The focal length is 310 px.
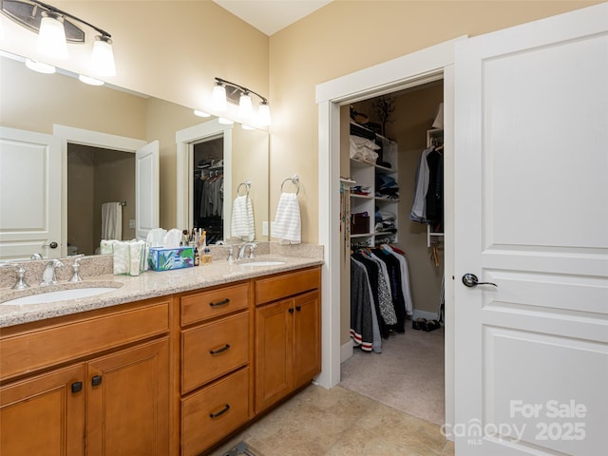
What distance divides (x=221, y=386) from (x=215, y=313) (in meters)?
0.38

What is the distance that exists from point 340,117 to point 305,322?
1.61 meters

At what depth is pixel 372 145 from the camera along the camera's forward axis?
3.25m

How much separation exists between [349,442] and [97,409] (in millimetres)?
1236

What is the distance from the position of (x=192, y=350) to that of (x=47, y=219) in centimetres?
96

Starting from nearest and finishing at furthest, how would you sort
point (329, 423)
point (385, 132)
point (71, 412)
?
point (71, 412) → point (329, 423) → point (385, 132)

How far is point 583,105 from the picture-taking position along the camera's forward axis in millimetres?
1271

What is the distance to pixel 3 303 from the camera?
121cm

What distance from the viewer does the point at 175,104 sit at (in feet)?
6.62

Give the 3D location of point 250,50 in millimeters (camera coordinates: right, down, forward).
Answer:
(-425, -1402, 2473)

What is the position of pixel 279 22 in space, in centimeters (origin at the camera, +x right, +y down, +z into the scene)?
(-19, -161, 244)

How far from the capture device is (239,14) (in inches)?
92.1

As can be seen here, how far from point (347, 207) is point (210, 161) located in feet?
3.78

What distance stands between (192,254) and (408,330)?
256 cm

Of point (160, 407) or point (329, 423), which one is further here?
point (329, 423)

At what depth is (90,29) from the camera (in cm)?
163

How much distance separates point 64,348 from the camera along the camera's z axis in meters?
1.06

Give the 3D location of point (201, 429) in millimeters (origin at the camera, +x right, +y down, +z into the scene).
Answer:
(-484, 957, 1482)

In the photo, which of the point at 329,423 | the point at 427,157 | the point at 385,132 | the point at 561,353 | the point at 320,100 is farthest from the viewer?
the point at 385,132

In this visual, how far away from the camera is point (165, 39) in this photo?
1960 mm

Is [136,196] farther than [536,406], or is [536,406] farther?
[136,196]

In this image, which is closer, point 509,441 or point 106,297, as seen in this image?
point 106,297

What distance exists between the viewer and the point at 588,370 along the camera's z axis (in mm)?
1281
